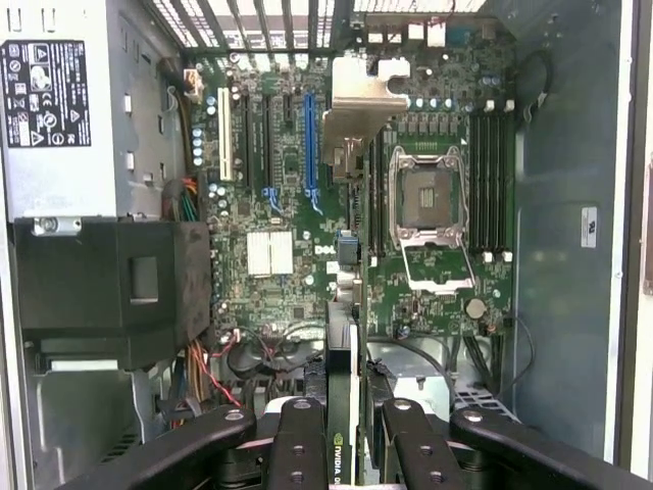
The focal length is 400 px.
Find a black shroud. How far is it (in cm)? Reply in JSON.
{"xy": [112, 282], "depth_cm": 25.3}
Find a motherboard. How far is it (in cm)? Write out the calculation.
Position in the image: (274, 255)
Edge pixels: (206, 180), (512, 180)
Span in pixels = 512 − 206 = 306 px
Actual span ≈ 30.6 cm
Depth = focal length × actual span ÷ span in pixels = 400 × 30.6 ÷ 306 = 40.0 cm
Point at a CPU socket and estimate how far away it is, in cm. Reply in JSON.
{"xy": [428, 199], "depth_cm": 40.3}
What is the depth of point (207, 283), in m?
0.371
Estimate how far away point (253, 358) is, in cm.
40.9
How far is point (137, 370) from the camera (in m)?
0.273
